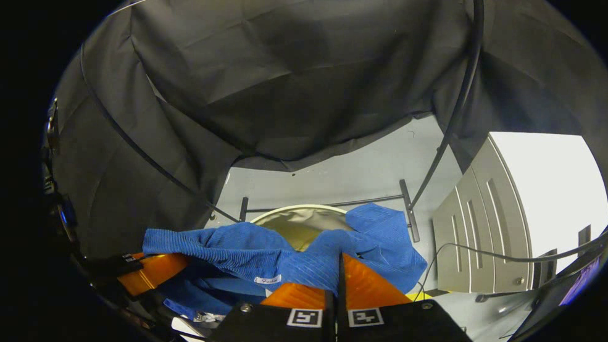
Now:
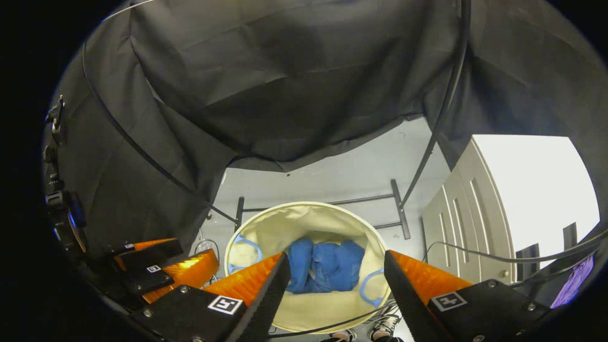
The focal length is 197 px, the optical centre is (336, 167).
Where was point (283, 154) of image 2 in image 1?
[289, 153]
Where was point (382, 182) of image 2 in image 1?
[391, 182]
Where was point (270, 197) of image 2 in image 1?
[274, 198]
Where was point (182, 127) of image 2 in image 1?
[184, 126]
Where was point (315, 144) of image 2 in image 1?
[321, 143]
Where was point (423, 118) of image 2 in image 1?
[433, 116]
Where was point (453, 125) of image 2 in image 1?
[464, 123]
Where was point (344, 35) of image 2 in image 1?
[350, 30]
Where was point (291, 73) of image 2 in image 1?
[296, 70]
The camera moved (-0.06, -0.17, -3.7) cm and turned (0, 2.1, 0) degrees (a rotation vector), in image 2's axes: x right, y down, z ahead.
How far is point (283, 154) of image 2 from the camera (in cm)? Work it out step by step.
Same point in image 1: (289, 153)
Lens distortion: small
Corrected for the turn = (289, 153) rotated by (0, -2.1, 0) degrees = (281, 153)
Shift in x = 281 − 283 = -2 px, too small to triangulate
Depth by eye ≈ 119.4 cm
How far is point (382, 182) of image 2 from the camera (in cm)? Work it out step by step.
Same point in image 1: (391, 182)
Lens distortion: small
Corrected for the turn = (391, 182) rotated by (0, -2.1, 0) degrees = (383, 182)
Shift in x = 383 − 382 = 1 px, too small to triangulate
Depth by eye ≈ 103.8 cm
